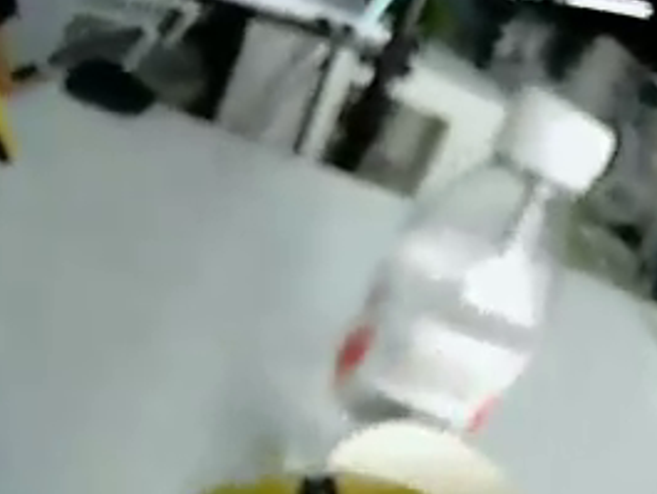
1. how far pixel column 13, row 428 from pixel column 189, row 438
I need it in cm. A rough figure will do. Leave out the unit.
7
2. In this photo, does pixel column 273, row 194 lie less than 30 cm from the point the shot was taken from?
no
3. what's the real distance pixel column 492, row 28 to pixel column 457, row 336
I need it in cm. A rough figure will do. Leave out the unit.
468
4. Estimate depth: pixel column 427, row 393. I need it in cm. A rough figure will do. Leave out the unit.
15
5. Let me know the depth of pixel column 492, row 28. I need it in cm. A rough figure will do. Leave out the unit.
418
6. Check which of pixel column 13, row 428 and pixel column 189, row 438 is farther from the camera.
pixel column 189, row 438
7. distance from camera to pixel column 187, row 465, in cm? A rough figure will do. Leave out the unit.
19
8. Say the depth of pixel column 457, row 336. I need it in cm. A rough figure will do. Leave out the unit.
14
